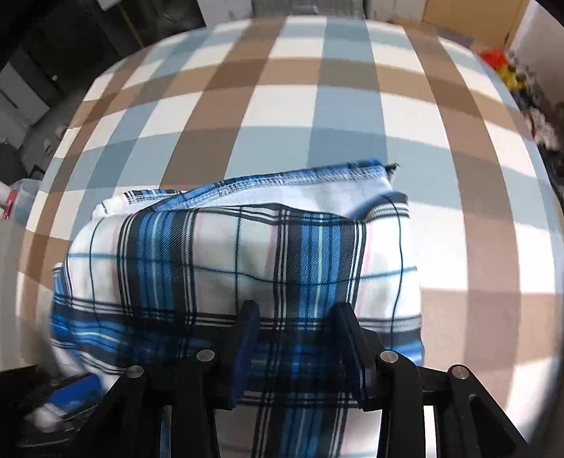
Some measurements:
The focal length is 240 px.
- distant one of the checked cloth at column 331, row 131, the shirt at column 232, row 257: The checked cloth
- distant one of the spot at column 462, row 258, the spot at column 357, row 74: The spot at column 357, row 74
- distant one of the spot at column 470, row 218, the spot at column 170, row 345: The spot at column 470, row 218
